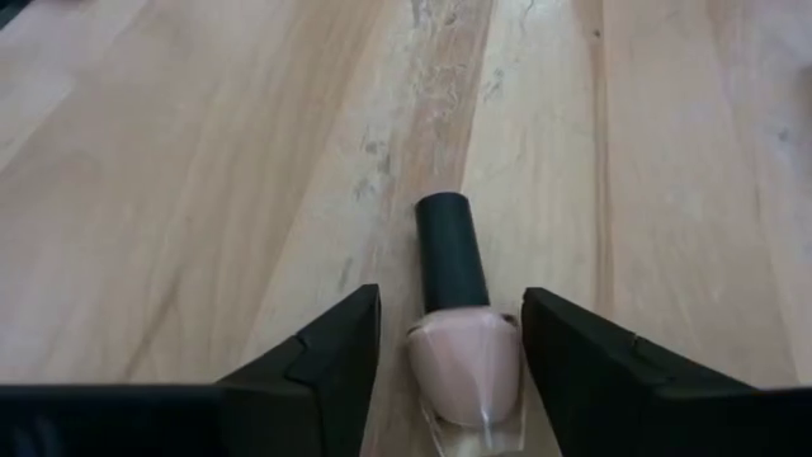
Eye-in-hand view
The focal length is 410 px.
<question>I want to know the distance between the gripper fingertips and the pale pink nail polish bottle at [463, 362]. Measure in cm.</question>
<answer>Approx. 2.6 centimetres</answer>
